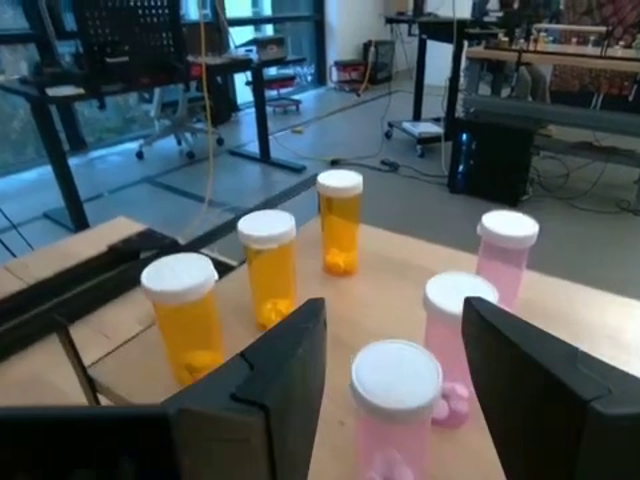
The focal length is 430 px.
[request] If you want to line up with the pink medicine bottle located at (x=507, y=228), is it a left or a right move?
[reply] Right, judging by the image.
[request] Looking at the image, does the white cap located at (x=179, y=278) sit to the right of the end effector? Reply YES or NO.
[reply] NO.
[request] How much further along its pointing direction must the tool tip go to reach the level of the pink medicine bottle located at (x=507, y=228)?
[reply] Roughly 9.5 cm.
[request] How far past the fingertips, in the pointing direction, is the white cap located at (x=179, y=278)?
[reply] 5.0 cm.
